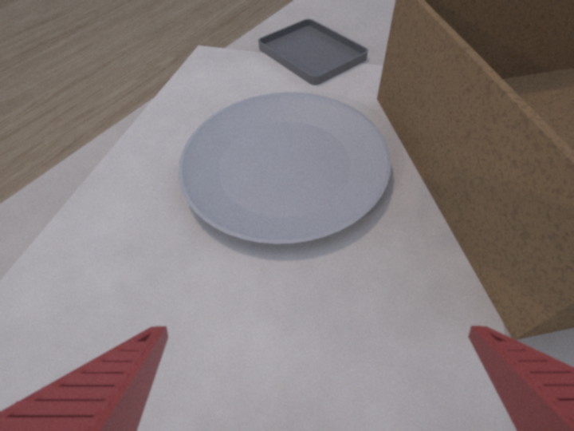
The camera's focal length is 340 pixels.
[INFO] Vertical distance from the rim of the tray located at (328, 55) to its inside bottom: 0.008 m
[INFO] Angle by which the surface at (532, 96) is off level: 0°
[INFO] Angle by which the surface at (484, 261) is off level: 90°
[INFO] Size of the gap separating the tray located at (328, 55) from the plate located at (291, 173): 0.039 m
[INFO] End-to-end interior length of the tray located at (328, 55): 0.111 m
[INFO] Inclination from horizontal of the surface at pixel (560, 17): 90°
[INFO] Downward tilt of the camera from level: 53°
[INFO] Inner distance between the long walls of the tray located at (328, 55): 0.083 m
